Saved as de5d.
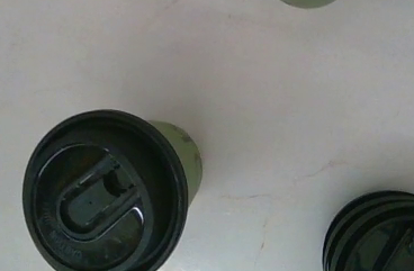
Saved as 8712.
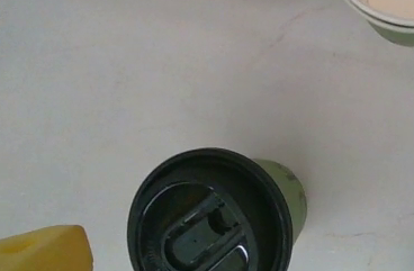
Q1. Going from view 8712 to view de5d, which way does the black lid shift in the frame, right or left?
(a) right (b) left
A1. (b)

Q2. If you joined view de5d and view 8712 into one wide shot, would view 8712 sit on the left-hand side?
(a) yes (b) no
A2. (a)

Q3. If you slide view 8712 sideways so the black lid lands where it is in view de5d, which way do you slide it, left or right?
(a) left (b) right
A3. (a)

